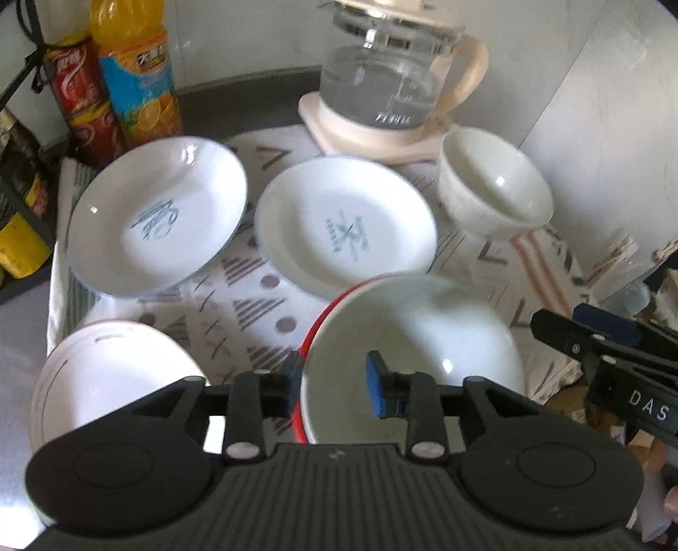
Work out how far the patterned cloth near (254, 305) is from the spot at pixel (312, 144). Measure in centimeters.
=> The distance is about 22.6 centimeters.
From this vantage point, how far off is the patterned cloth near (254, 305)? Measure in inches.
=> Depth: 10.9 inches.
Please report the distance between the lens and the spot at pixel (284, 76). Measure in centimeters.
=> About 39.4 centimeters from the camera.
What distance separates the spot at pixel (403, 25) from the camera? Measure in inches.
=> About 8.8 inches.
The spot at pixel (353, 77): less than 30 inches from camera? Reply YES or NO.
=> YES
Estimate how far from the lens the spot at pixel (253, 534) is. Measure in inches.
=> Roughly 1.5 inches.
